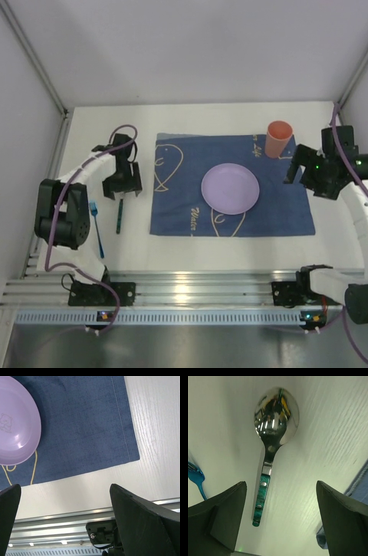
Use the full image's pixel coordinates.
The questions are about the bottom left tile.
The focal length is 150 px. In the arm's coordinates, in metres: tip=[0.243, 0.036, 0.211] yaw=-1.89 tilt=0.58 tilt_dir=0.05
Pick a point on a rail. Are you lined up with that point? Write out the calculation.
Rail: pixel (72, 522)
Going straight down, the gripper lands at: (86, 445)
Error right in the picture ≈ -0.028 m
Error up in the picture ≈ -0.221 m
Picture right, in the arm's axes = (cos(yaw), sin(yaw)) = (cos(-1.89), sin(-1.89)) = (-0.314, -0.949)
Picture up, in the arm's axes = (-sin(yaw), cos(yaw)) = (0.949, -0.314)
Move = error right * picture right + error up * picture up = -0.028 * (-0.314, -0.949) + (-0.221) * (0.949, -0.314) = (-0.201, 0.096) m
Target = tip + move = (0.243, 0.036) + (-0.201, 0.096) = (0.042, 0.132) m
Distance to move = sqrt((-0.201)^2 + 0.096^2) = 0.223 m
Lined up (within 0.02 m)? 0.223 >= 0.02, so no
